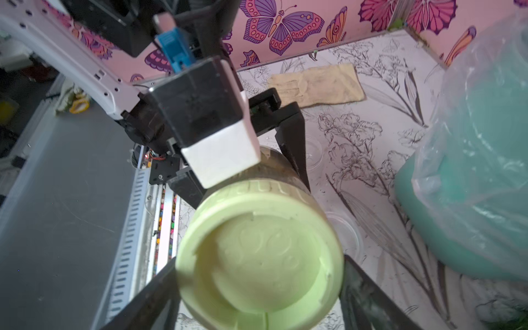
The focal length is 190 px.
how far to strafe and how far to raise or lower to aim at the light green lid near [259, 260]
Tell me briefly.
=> 0.1 cm left and 0.7 cm up, then it's aligned.
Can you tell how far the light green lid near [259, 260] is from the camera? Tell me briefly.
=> Maybe 9.1 cm.
